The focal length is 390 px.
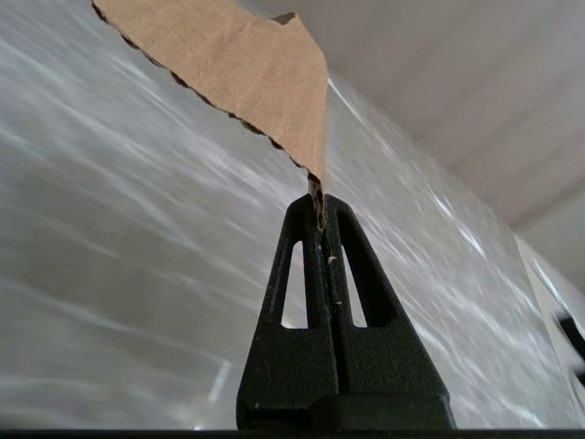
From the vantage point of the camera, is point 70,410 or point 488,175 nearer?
point 70,410

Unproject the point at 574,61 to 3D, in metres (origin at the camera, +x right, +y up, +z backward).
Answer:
(0.317, 0.178, -0.445)

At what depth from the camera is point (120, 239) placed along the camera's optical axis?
184mm

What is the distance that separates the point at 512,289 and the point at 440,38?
302 mm

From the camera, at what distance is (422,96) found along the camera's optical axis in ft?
1.674

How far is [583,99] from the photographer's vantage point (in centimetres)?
46.7

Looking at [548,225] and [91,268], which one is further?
[548,225]

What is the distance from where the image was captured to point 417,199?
43.3 cm

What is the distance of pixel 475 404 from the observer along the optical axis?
27.7 cm

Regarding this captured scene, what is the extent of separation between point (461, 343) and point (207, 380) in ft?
0.739

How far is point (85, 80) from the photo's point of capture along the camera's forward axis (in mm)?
230

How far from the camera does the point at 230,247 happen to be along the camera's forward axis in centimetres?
22.4

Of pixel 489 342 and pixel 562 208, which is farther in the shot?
pixel 562 208

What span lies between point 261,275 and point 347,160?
0.194 m

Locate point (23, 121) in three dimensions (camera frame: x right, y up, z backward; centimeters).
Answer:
(-13.1, 4.8, -18.8)

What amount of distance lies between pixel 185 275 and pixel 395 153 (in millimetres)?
349

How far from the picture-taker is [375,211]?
13.99 inches

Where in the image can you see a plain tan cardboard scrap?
(235, 67)
